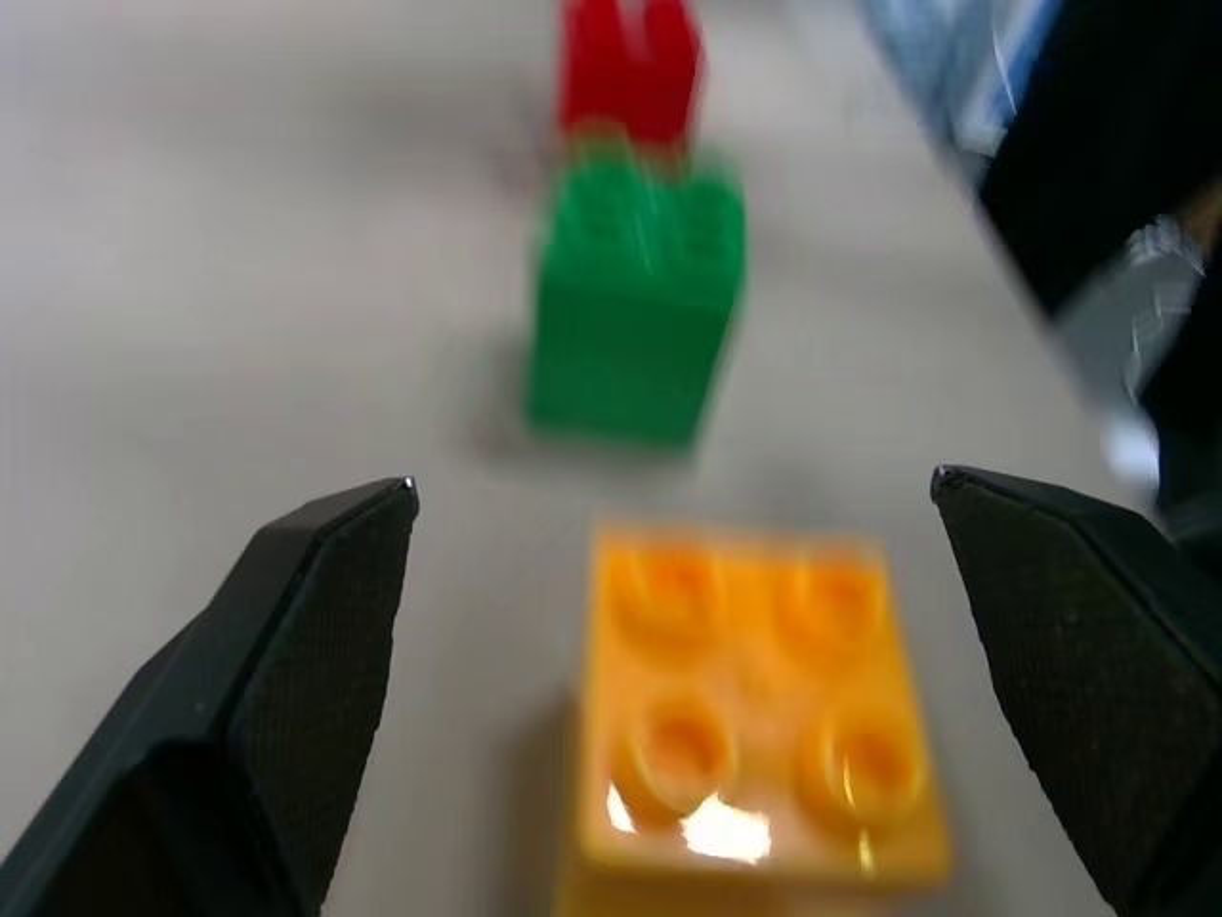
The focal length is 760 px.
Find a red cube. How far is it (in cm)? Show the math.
Pixel: (629, 79)
Edge pixels: (563, 76), (702, 82)
Span in the image = √((702 − 563)² + (82 − 76)²) = 139 px
Actual span ≈ 3.1 cm
Depth = focal length × actual span ÷ span in the image = 760 × 3.1 ÷ 139 = 16.9 cm
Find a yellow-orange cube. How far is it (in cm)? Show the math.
Pixel: (755, 717)
Edge pixels: (581, 719), (923, 719)
Span in the image = 923 − 581 = 342 px
Actual span ≈ 3.4 cm
Depth = focal length × actual span ÷ span in the image = 760 × 3.4 ÷ 342 = 7.6 cm
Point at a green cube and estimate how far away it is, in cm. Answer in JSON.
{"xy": [634, 295], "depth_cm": 11.6}
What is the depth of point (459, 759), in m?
0.10
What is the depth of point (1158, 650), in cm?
6.1
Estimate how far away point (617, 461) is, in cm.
13.8
